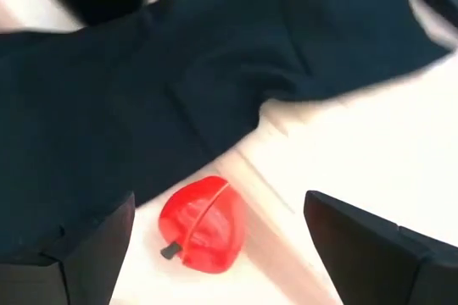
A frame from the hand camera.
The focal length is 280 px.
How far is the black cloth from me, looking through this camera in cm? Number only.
22.2

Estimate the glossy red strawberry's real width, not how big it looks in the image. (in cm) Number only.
5.2

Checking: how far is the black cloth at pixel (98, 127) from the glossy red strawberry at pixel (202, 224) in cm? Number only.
12.0

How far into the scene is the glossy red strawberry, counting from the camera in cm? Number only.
16.5

